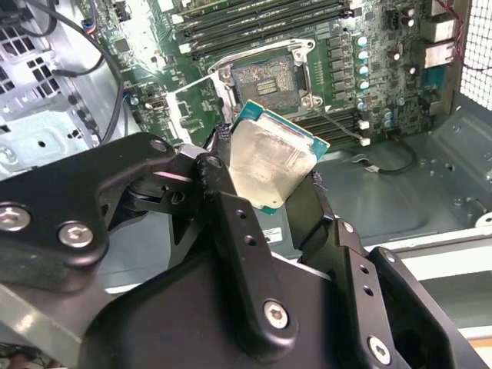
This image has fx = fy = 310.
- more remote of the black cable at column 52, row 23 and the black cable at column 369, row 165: The black cable at column 369, row 165
